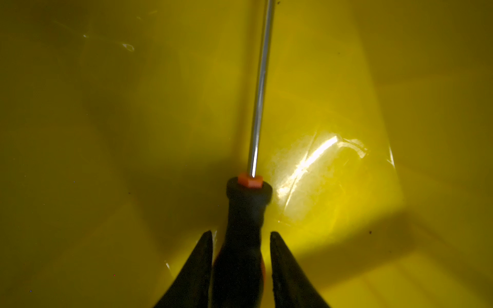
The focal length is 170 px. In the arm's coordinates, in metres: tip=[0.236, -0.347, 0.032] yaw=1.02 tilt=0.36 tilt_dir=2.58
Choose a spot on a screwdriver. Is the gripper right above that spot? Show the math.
Screwdriver: at (246, 210)
Where the gripper would land: (242, 246)
Gap right in the picture ≈ 0.003 m
Gap up in the picture ≈ 0.023 m
Picture right, in the arm's axes = (cos(yaw), sin(yaw)) = (cos(1.02), sin(1.02)) = (0.523, 0.852)
Picture up, in the arm's axes = (-sin(yaw), cos(yaw)) = (-0.852, 0.523)
Move = gap right × picture right + gap up × picture up = 0.003 × (0.523, 0.852) + 0.023 × (-0.852, 0.523) = (-0.018, 0.015) m
New position = tip + move = (0.236, -0.347) + (-0.018, 0.015) = (0.218, -0.332) m
Distance to move = √((-0.018)² + 0.015²) = 0.023 m
Lined up (within 0.02 m)? 0.023 ≥ 0.02, so no
